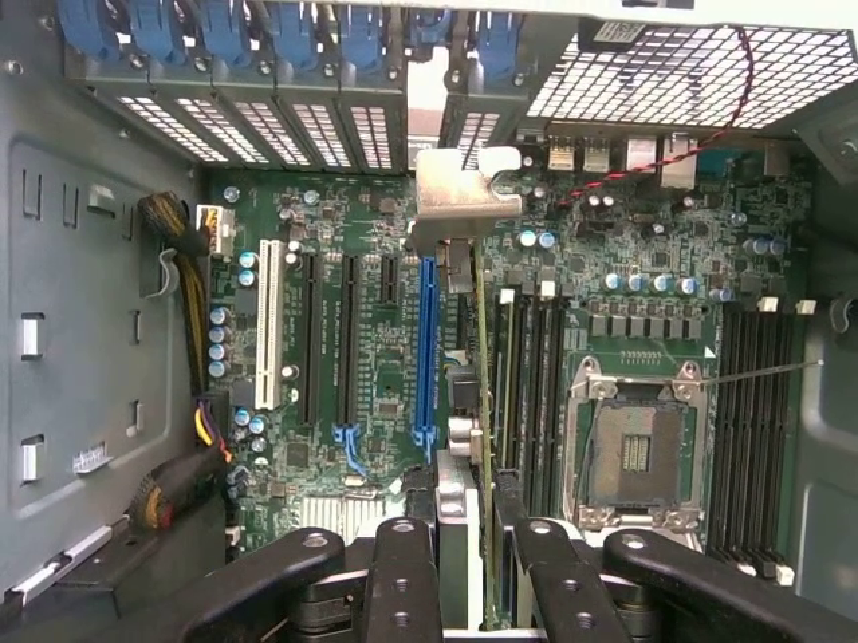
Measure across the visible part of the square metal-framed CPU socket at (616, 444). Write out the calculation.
Actual size ~ 7.6 cm
Edges: (567, 442), (705, 448)
Size in pixels = sqrt((705 - 567)**2 + (448 - 442)**2) = 138 px
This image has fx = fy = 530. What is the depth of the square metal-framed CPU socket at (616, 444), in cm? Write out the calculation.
Depth = focal length * actual size / size in pixels = 530 * 7.6 / 138 = 29.2 cm
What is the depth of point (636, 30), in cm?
14.0
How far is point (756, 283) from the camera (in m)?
0.28
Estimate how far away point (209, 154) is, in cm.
24.9
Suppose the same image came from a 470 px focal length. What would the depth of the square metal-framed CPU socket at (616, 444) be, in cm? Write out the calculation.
Depth = focal length * actual size / size in pixels = 470 * 7.6 / 138 = 25.9 cm
